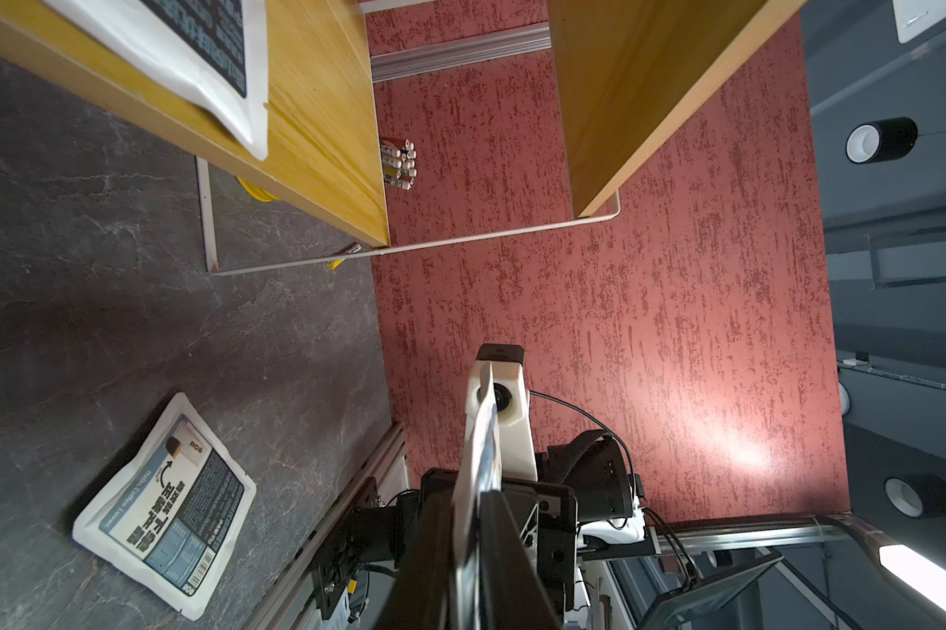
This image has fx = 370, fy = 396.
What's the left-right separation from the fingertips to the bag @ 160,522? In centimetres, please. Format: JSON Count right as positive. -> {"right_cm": -20.3}
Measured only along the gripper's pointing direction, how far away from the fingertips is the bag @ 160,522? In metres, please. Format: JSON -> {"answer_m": 0.093}
